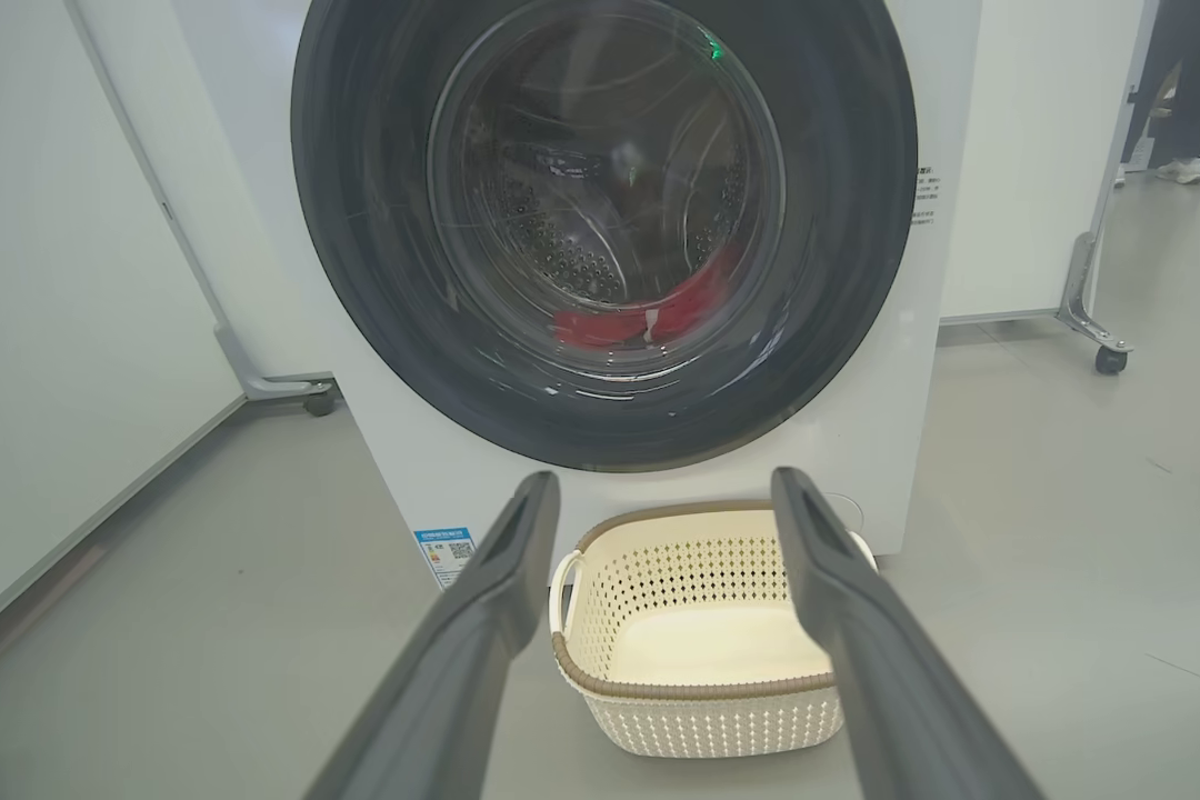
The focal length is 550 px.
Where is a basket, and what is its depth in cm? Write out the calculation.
Pixel: (693, 665)
Edge pixels: (663, 509), (713, 757)
Apparent span = √((713 - 663)² + (757 - 509)²) = 253 px
Physical span ≈ 23.1 cm
Distance from the camera = focal length · physical span / apparent span = 550 · 23.1 / 253 = 50.2 cm
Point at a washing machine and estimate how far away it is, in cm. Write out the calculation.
Pixel: (605, 196)
Edge pixels: (293, 277), (942, 277)
Apparent span = 942 - 293 = 649 px
Physical span ≈ 54.4 cm
Distance from the camera = focal length · physical span / apparent span = 550 · 54.4 / 649 = 46.1 cm
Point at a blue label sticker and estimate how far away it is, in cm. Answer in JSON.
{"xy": [447, 546], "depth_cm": 61.6}
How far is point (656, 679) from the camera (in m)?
0.539
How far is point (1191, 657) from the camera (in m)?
0.554
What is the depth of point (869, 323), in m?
0.446
